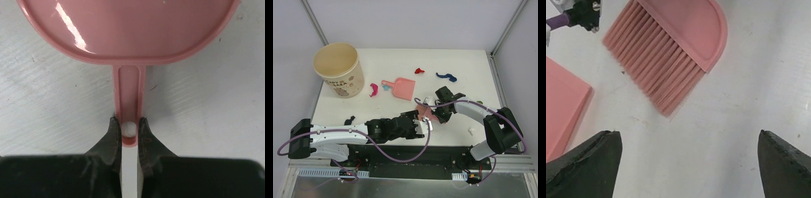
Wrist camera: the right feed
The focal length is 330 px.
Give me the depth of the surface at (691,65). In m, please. 0.317 m
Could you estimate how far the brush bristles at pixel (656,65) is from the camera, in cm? 33.8 cm
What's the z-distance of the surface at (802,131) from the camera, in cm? 26.3 cm
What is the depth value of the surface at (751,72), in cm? 28.7 cm
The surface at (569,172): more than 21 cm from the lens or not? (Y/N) N
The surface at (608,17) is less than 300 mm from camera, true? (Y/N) N
